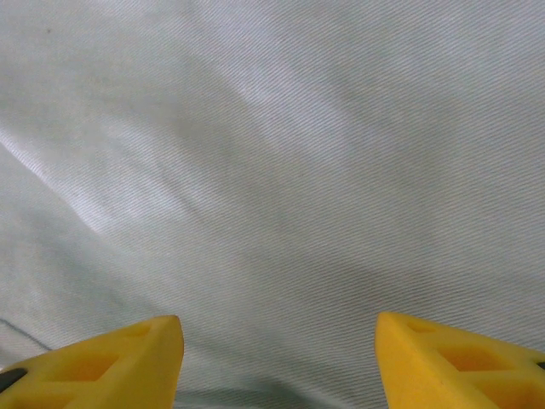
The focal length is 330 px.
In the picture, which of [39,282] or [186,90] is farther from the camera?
[39,282]

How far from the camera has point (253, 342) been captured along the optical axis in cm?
16.6

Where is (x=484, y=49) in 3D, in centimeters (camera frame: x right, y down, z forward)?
(7.9, -5.8, 12.4)

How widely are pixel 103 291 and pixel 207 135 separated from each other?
0.371ft

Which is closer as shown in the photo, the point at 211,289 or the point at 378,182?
the point at 378,182

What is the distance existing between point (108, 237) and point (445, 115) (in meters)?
0.181

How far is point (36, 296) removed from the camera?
0.213 metres

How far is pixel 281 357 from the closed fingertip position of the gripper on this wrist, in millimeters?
80

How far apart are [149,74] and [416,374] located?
17.2 centimetres

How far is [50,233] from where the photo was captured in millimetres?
204

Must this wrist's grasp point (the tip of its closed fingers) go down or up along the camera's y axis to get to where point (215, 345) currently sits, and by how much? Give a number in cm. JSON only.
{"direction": "down", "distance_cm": 3.8}

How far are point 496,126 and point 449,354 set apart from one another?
0.095 m

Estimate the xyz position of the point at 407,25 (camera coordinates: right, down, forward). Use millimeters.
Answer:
(53, -71, 131)

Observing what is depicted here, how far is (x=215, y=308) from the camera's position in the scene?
6.75 inches

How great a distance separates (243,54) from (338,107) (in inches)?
2.02

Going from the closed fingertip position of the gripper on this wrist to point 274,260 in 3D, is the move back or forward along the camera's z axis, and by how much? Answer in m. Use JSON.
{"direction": "forward", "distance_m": 0.065}

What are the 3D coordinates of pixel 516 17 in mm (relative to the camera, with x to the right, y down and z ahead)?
(88, -68, 120)

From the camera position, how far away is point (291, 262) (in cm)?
15.6

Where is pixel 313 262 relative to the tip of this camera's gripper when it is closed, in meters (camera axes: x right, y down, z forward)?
(0.017, -0.009, 0.060)

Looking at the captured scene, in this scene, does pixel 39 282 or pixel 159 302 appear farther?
pixel 39 282

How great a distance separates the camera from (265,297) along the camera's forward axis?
16.2cm

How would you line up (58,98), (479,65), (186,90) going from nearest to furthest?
(479,65) < (186,90) < (58,98)

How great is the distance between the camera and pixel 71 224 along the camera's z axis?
197 millimetres

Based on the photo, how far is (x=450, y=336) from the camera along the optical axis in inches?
2.92

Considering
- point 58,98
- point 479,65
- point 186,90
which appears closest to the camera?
point 479,65

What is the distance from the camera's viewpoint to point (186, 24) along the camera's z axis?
0.161 meters

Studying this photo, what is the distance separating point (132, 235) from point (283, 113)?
107mm
